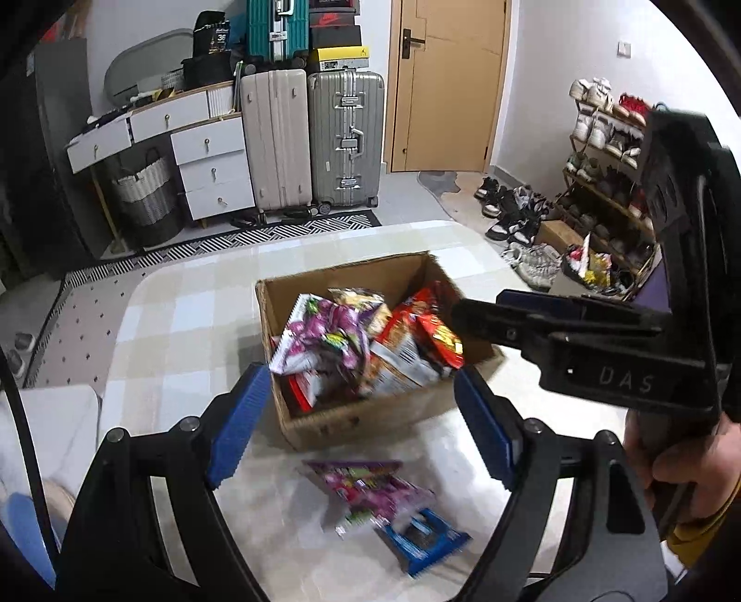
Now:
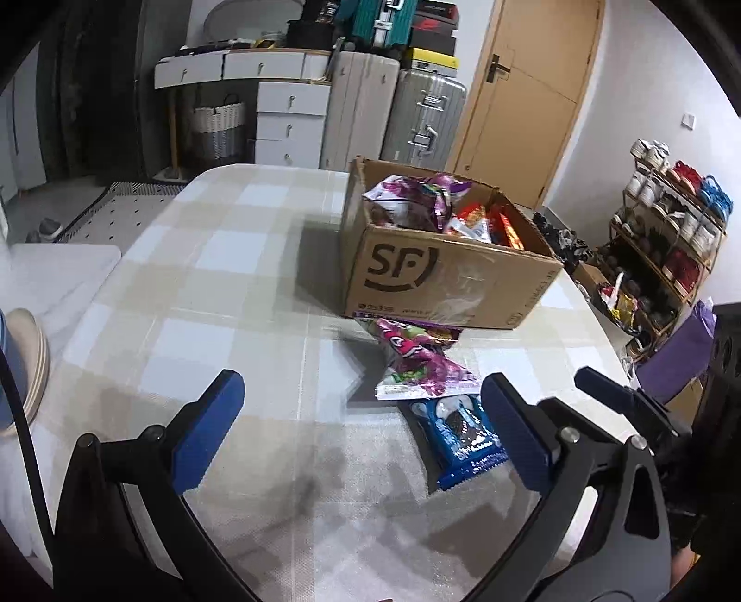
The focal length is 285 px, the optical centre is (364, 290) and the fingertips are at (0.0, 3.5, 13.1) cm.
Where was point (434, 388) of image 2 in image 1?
[386, 517]
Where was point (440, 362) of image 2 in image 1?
[386, 496]
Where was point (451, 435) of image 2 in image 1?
[408, 543]
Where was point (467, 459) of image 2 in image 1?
[426, 557]
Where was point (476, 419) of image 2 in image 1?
[429, 527]
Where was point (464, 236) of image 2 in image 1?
[388, 364]
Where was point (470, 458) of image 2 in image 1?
[429, 557]
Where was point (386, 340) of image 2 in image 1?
[333, 490]
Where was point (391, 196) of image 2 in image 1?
[298, 355]
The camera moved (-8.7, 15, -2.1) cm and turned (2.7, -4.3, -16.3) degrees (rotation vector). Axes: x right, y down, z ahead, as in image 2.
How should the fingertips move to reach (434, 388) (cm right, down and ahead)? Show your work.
Match in image 1: (386, 517)
Lens distortion: too large to triangulate
Depth by eye: about 22.3 cm
Right of the camera: about 5.8 cm
Down from the camera: about 8.2 cm
Offset = (right, down, depth) - fingertips = (5.8, 8.2, 22.3) - (0.0, 3.5, 13.1) = (5.8, 4.7, 9.2) cm
Between the fingers? no
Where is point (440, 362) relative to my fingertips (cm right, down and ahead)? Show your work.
Match in image 1: (386, 496)
Lens distortion: too large to triangulate
Depth by eye: about 22.8 cm
Right of the camera: about 6.3 cm
Down from the camera: about 6.1 cm
Offset = (right, down, depth) - fingertips = (6.3, 6.1, 22.8) - (0.0, 3.5, 13.1) = (6.3, 2.6, 9.7) cm
Between the fingers? no
